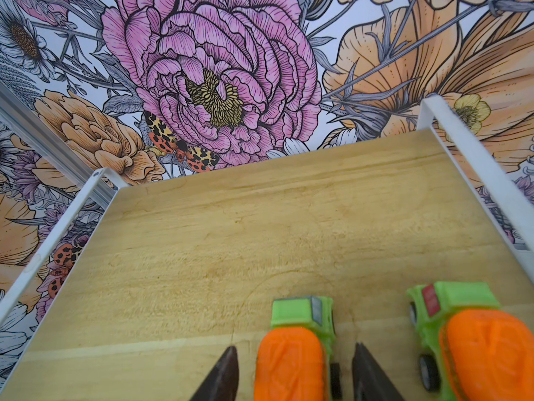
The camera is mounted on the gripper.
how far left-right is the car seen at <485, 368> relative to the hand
I need to move sideways to line up with the car seen at <485, 368>, and the move is 0.058 meters right.
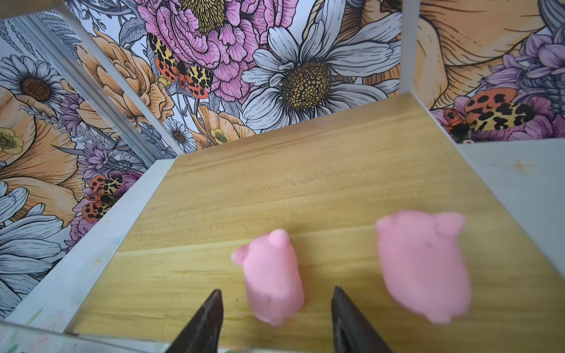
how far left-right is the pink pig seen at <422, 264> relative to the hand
I need to move sideways to line up with the pink pig seen at <422, 264>, and the move is 0.059 meters right.
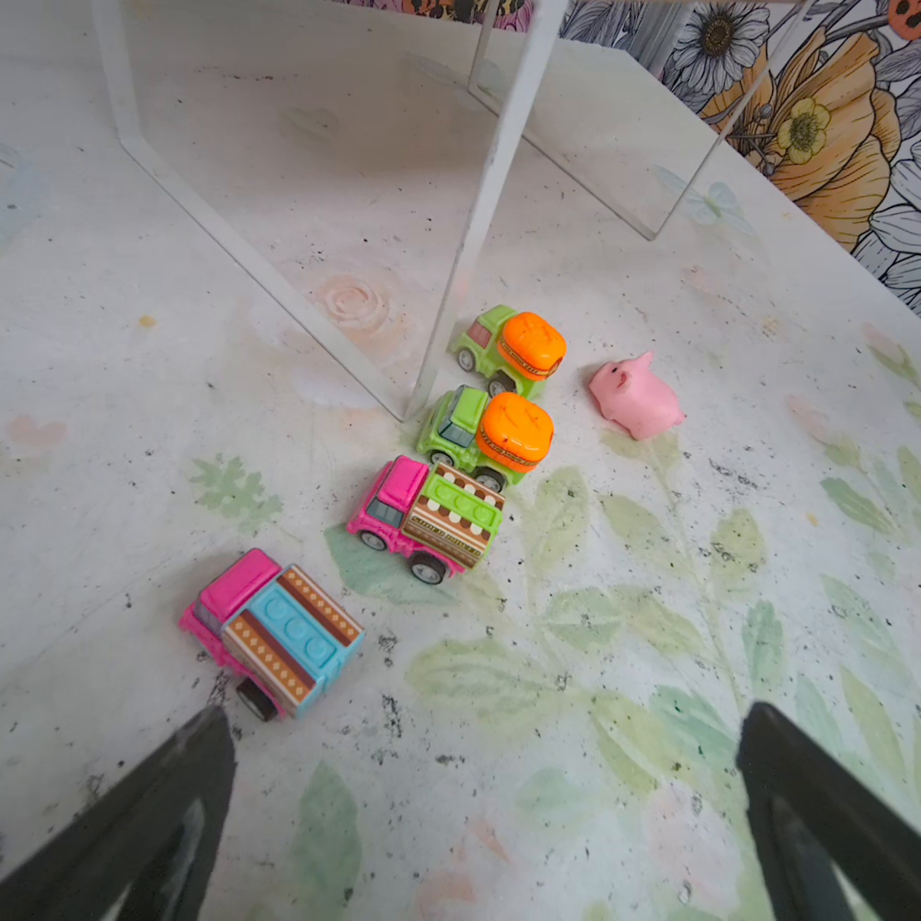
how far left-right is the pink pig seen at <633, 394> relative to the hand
I need to move sideways to line up with the pink pig seen at <633, 394>, and the move is 0.076 meters right.
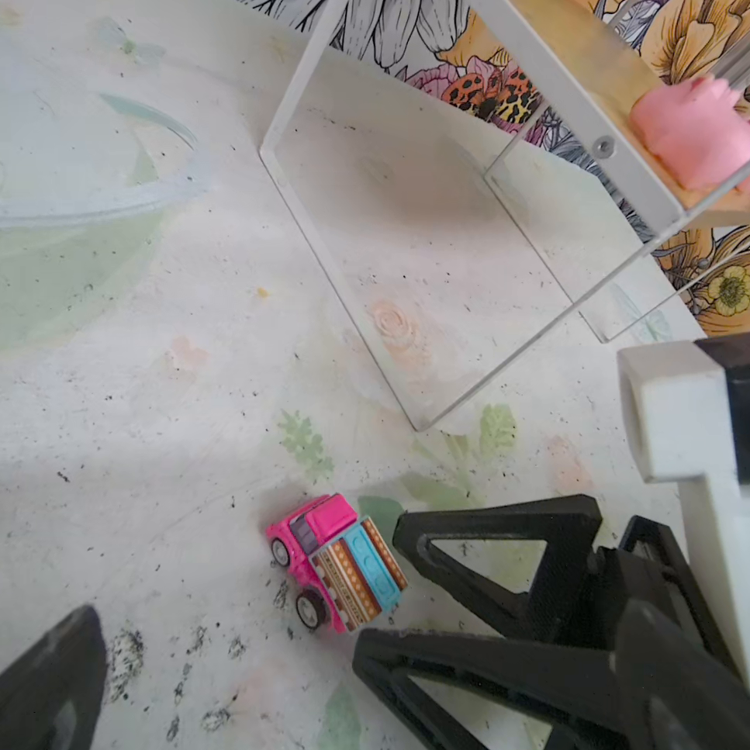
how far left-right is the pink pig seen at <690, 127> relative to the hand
I need to move sideways to line up with the pink pig seen at <690, 127>, and the move is 0.127 meters right.
